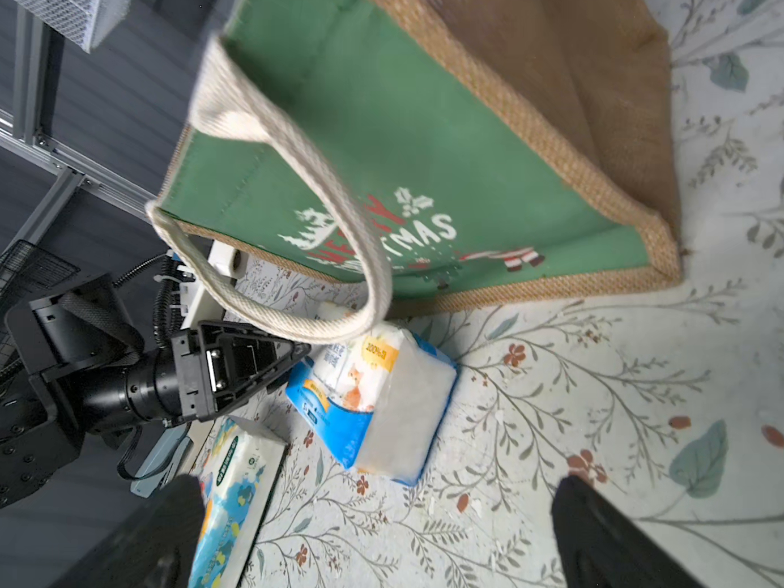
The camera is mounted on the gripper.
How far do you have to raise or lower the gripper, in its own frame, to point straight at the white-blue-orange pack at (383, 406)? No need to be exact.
Down by 9 cm.
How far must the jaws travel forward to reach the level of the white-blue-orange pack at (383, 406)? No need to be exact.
Roughly 13 cm.
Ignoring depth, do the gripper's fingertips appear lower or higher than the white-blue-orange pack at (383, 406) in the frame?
Lower.
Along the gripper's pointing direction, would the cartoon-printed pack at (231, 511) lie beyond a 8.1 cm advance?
yes
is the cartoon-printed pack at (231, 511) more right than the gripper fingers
no
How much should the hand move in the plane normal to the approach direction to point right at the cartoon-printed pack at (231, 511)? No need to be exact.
Left by 15 cm, down by 27 cm.
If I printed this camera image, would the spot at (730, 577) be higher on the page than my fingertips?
No.
